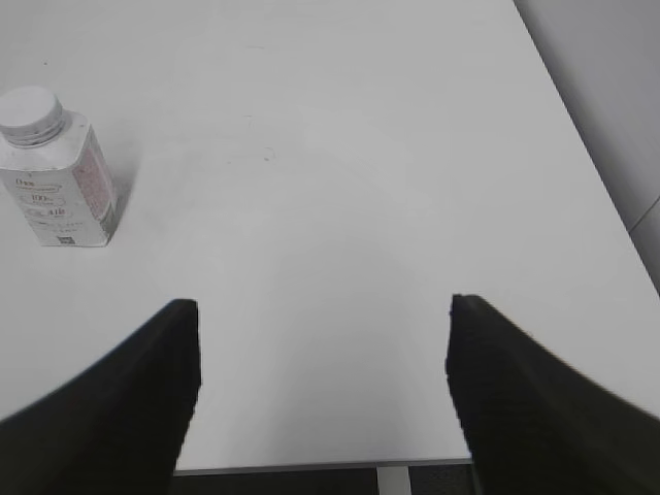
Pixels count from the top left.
I'd like to know the distance between pixel column 441, row 368 and pixel column 629, row 43. I need it in cm.
Answer:
From pixel column 441, row 368 to pixel column 629, row 43 it is 37.4 centimeters.
How far into the scene is pixel column 571, row 161, counting from the camera? I need it in cm.
Answer:
From the viewpoint of this photo, pixel column 571, row 161 is 48.9 centimeters away.
What's the range from the camera to pixel column 617, row 386? I need it in cm.
Answer:
The z-distance from the camera to pixel column 617, row 386 is 35.7 centimeters.
Pixel column 143, row 425 — depth? I need it in cm.
Answer:
Along the camera's viewing axis, pixel column 143, row 425 is 8.6 centimeters out.
